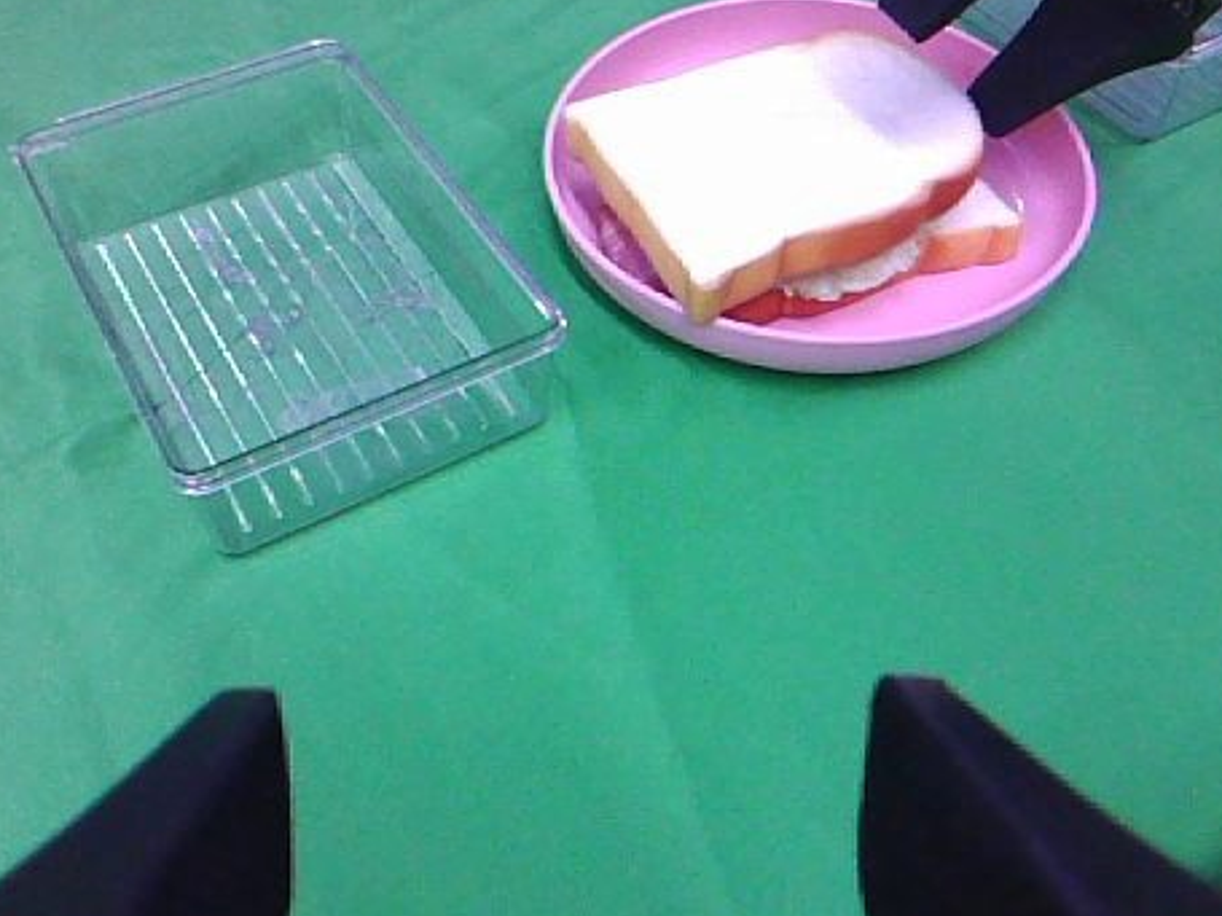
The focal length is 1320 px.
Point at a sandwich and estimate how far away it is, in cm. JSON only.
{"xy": [785, 178], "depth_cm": 48.1}
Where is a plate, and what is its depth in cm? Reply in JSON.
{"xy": [925, 318], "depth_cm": 48.9}
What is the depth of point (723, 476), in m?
0.450
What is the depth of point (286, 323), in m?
0.496
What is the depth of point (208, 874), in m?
0.096
